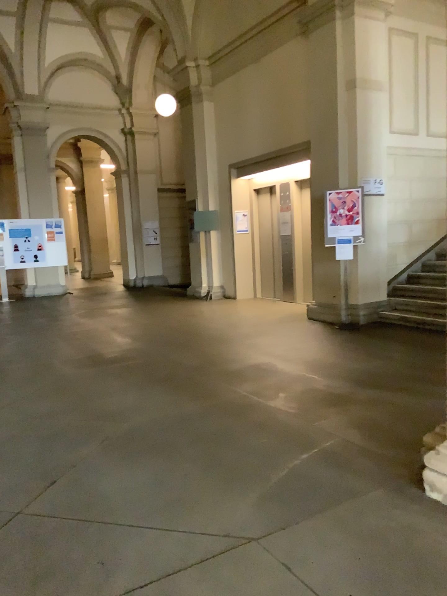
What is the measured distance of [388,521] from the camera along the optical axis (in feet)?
6.98

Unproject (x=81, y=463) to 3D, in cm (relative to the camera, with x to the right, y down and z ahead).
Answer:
(-81, 98, 283)

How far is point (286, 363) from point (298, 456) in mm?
1953

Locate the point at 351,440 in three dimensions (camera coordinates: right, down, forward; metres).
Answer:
(0.78, 0.89, 2.97)

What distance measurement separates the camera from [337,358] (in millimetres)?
4789

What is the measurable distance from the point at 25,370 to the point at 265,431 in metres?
2.81

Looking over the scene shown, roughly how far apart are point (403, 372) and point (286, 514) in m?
2.38

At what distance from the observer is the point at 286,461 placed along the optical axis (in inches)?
108

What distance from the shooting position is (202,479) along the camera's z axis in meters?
2.59

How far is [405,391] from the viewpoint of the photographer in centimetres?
376

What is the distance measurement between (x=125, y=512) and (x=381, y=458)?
1.39 metres

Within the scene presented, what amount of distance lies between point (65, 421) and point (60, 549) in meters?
1.54

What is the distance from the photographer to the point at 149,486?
99.8 inches

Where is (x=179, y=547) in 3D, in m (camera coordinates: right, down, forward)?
(-0.18, 1.05, 2.04)

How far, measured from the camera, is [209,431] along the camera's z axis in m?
3.23

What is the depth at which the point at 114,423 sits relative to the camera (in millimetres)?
3422

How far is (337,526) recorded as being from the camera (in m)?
2.11
